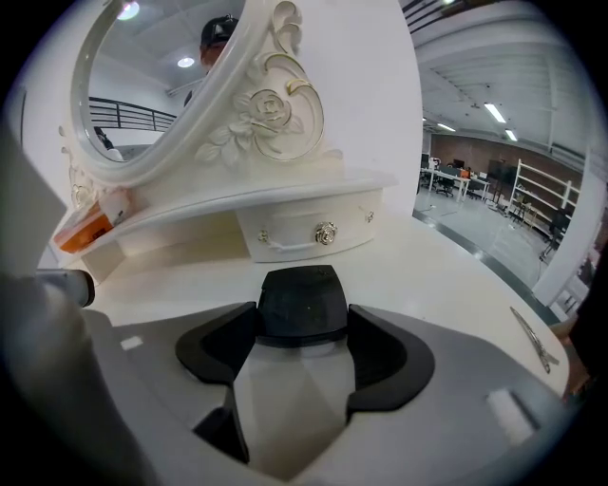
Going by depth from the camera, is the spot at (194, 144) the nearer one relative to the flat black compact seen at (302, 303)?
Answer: No.
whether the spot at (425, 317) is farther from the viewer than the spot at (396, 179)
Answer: No.
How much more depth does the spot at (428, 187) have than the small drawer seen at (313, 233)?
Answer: 3278 millimeters.
